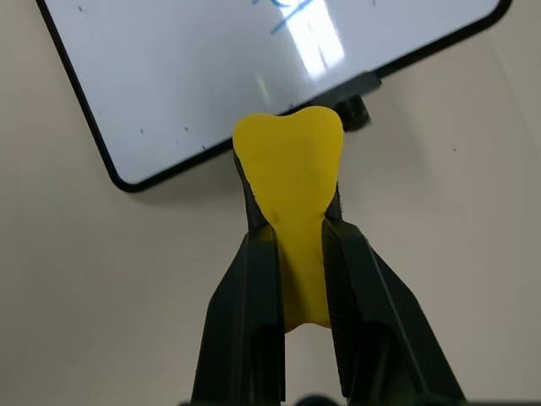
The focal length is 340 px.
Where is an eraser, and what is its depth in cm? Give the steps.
Position in the image: (287, 161)
Opposite edges: (286, 116), (313, 322)
Apparent span = sqrt((313 - 286)**2 + (322 - 116)**2) = 208 px
True span ~ 6.0 cm
Depth = focal length * true span / apparent span = 340 * 6.0 / 208 = 9.8 cm
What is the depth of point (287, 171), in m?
0.096
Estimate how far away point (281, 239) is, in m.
0.091
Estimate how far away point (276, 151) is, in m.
0.098
